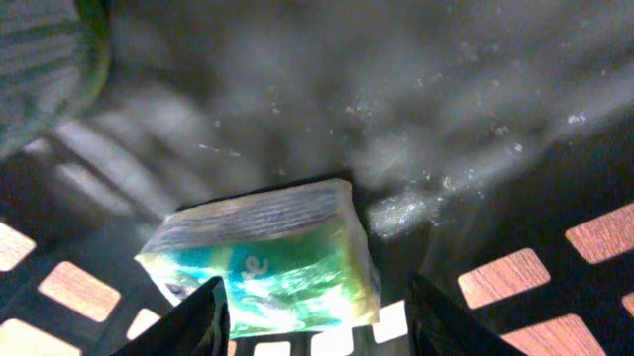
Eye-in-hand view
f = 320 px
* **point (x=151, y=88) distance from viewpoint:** 10 cm
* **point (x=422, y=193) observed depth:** 11 cm
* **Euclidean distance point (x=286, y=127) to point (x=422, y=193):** 5 cm
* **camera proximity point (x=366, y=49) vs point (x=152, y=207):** point (x=366, y=49)
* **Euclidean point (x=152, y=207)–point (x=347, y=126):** 8 cm
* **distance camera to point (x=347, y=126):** 10 cm
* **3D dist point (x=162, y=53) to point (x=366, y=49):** 6 cm
